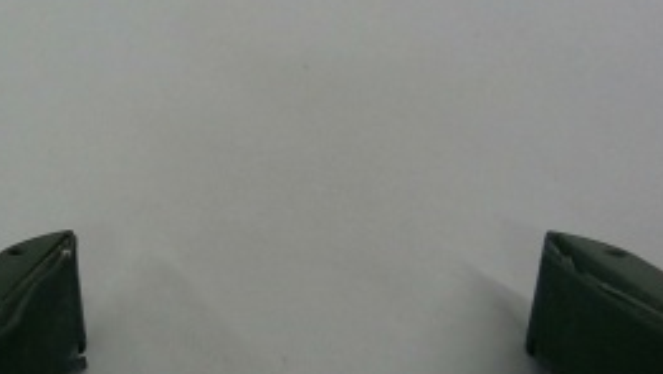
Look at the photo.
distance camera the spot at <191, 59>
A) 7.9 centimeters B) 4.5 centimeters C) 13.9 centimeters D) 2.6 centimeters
C
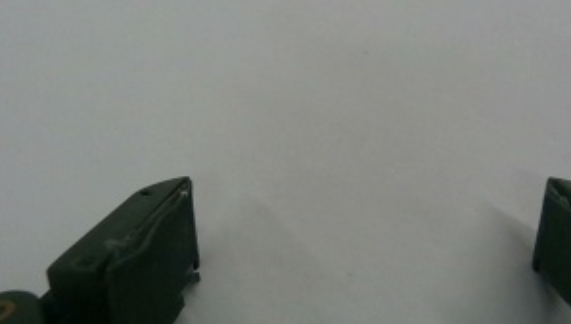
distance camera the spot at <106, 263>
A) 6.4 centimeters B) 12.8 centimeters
A
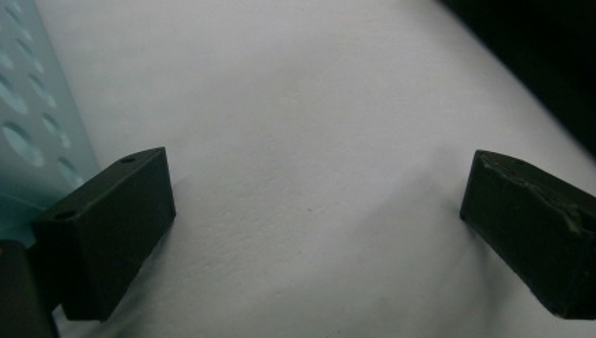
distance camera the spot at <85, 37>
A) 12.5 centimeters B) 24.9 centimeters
A
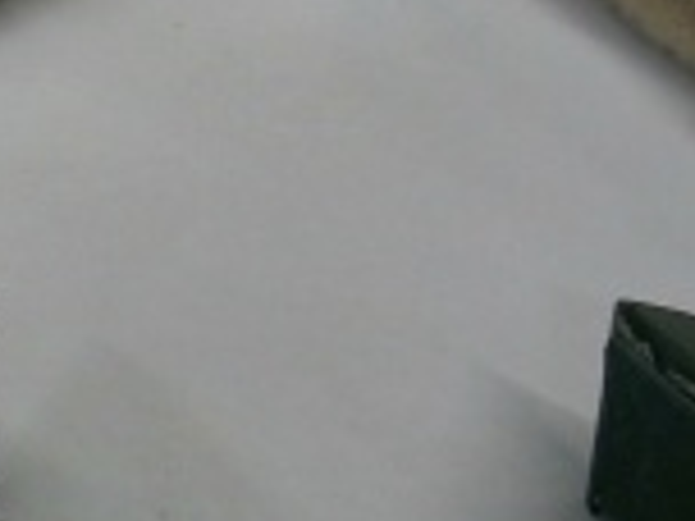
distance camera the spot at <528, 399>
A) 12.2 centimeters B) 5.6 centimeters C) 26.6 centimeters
A
